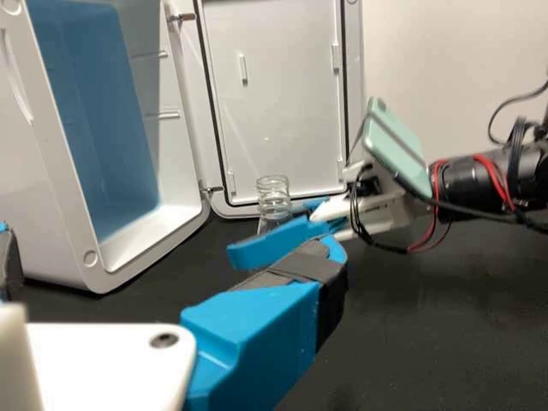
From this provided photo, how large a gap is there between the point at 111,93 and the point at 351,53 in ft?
1.262

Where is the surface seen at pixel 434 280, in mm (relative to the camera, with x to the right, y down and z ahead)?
(181, 82, 430)

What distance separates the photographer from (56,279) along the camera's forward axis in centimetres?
47.2

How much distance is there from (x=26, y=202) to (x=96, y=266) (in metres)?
0.105

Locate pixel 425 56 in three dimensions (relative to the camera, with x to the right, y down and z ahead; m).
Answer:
(0.254, -0.250, 0.642)

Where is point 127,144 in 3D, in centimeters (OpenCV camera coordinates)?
(-24.5, -10.6, 65.2)

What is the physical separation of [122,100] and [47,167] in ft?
0.857

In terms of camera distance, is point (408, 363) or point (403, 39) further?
point (403, 39)

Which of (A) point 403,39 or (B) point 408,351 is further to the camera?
(A) point 403,39

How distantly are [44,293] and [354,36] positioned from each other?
55.3 cm

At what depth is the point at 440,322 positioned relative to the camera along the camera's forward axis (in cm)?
36.6

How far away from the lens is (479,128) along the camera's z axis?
661 mm

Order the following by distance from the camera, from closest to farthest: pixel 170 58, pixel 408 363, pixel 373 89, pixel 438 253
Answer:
pixel 408 363 → pixel 438 253 → pixel 170 58 → pixel 373 89

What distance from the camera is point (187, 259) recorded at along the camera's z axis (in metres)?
0.542

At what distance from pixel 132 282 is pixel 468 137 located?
23.29 inches

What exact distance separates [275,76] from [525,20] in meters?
0.387

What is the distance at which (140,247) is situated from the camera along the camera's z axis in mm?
531

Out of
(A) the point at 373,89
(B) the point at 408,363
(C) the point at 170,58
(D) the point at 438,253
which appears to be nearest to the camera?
(B) the point at 408,363

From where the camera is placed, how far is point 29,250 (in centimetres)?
47.2

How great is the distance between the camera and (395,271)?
0.455 metres

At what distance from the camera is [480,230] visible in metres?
0.529

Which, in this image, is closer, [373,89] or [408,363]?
[408,363]

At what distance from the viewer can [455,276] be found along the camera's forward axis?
17.12 inches
